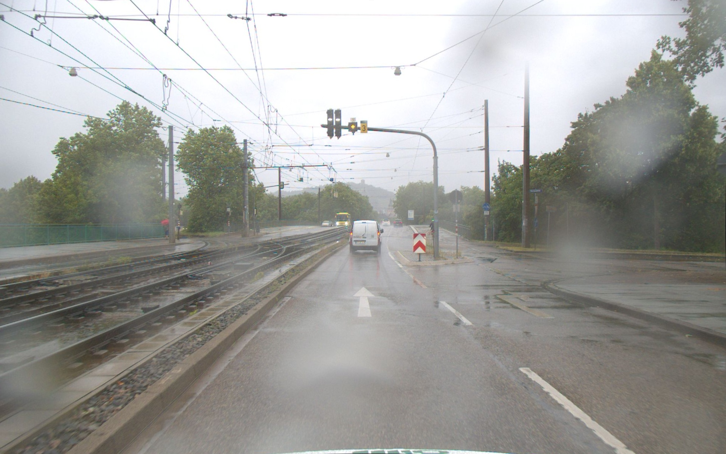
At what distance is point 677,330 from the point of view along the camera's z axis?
362 inches

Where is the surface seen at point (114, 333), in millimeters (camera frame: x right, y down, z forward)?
(-3213, 1325, 7720)

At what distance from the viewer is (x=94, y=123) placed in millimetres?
67464

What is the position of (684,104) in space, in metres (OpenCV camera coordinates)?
(19.49, -6.97, 37.77)

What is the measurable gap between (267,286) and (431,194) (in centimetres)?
1251

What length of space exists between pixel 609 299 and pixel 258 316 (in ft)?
23.0

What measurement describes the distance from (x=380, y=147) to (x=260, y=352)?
17.9 metres

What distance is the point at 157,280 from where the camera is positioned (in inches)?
670

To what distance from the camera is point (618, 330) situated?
30.2ft

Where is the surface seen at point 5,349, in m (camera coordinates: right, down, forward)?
(-4.52, 1.49, 7.59)

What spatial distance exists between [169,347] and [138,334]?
1.82 metres

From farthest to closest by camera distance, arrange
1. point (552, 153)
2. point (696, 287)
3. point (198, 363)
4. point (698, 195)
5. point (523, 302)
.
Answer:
point (552, 153) → point (698, 195) → point (696, 287) → point (523, 302) → point (198, 363)

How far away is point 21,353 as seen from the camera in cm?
743

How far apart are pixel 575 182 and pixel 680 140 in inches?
491

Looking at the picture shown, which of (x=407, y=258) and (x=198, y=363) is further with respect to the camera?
(x=407, y=258)

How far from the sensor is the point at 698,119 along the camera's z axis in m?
37.1

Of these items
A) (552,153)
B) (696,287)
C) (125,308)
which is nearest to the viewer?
(125,308)

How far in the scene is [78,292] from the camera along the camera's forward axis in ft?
45.4

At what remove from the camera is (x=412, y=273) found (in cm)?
2477

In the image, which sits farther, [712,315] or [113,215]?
[113,215]

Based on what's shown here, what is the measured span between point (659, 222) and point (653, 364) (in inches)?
1419

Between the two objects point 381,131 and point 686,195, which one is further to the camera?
point 686,195

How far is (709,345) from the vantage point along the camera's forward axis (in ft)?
26.6
